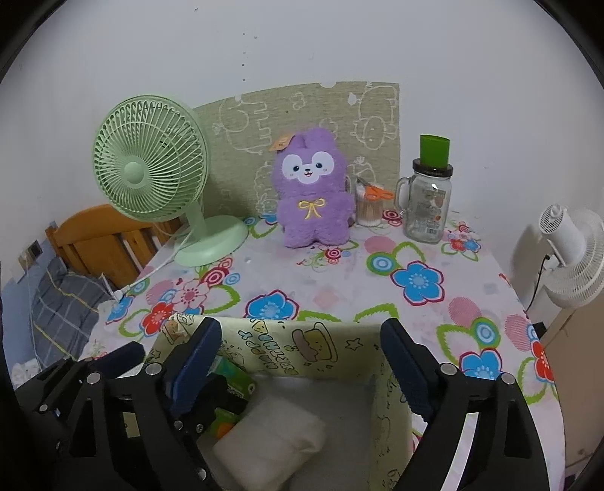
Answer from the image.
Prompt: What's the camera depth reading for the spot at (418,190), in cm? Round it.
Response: 33

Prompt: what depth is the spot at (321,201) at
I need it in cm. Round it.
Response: 37

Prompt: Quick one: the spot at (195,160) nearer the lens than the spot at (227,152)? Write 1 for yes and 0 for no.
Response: 1

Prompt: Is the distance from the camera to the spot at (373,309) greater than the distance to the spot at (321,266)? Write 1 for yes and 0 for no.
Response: 0

